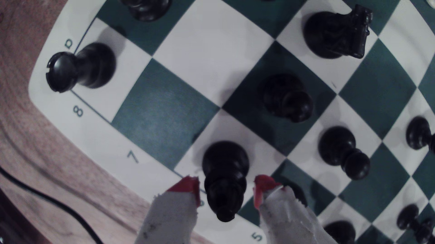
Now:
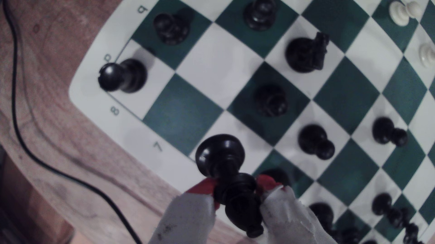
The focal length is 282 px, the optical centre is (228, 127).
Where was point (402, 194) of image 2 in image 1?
[428, 204]
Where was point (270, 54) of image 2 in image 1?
[284, 32]
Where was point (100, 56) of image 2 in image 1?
[61, 42]
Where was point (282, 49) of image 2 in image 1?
[300, 26]
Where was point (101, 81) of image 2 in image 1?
[50, 78]
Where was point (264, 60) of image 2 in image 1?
[274, 40]
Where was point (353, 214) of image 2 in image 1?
[376, 230]
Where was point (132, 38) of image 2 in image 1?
[97, 16]
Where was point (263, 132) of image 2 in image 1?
[273, 138]
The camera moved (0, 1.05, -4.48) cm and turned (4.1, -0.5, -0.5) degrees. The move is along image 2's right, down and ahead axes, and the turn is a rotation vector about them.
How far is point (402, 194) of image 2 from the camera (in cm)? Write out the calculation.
Match in image 1: (428, 204)
Lens distortion: too large to triangulate
Depth ≈ 17.3 cm
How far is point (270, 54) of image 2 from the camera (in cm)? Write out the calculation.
Match in image 1: (284, 32)
Lens distortion: too large to triangulate
Depth ≈ 15.6 cm
